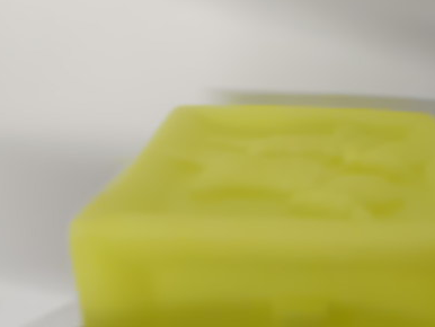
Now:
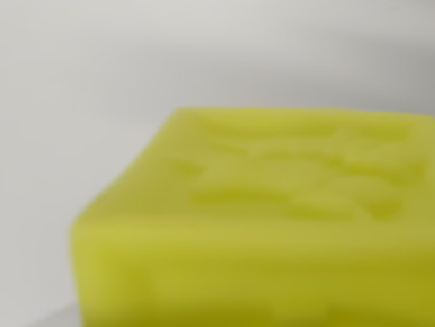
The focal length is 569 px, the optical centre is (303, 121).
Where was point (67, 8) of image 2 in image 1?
out of view
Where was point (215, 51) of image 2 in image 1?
[129, 145]
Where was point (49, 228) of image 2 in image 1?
out of view
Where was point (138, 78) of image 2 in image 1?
out of view
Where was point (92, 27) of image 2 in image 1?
out of view
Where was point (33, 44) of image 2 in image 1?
out of view
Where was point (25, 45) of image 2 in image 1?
out of view
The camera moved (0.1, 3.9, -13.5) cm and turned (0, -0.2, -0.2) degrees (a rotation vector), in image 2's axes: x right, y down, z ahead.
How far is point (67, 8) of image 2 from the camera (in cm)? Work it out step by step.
In image 1: out of view, so can't triangulate
Depth by eye ≈ 26.3 cm
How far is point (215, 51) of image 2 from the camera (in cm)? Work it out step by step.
In image 1: (129, 145)
Lens distortion: small
With the camera's turn undone = (129, 145) rotated by (0, 0.2, 0.2) degrees = (131, 144)
Parallax in y = 144 - 51 = 93 px
Pixels from centre = 144 - 121 = 23 px
Depth = (focal length × move down - pixels from centre × move ahead) / parallax = (569 × 3.9 - 23 × (-13.5)) / 93 = (2219.1 - (-310.5)) / 93 = 2529.6 / 93 = 27.2 cm
